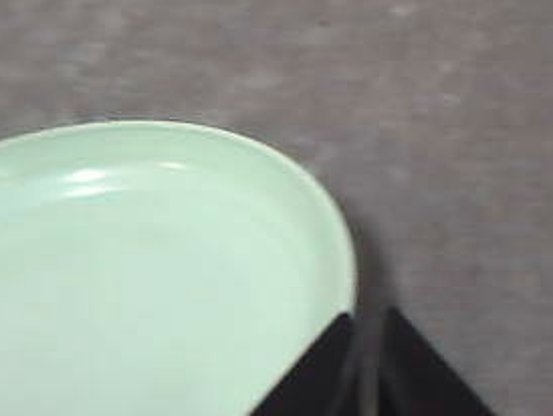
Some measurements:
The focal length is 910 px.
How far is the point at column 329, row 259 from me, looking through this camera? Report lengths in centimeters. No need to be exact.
28 centimeters
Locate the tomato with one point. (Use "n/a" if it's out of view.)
n/a
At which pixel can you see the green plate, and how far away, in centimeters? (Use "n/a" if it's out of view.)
column 27, row 346, 30 centimeters
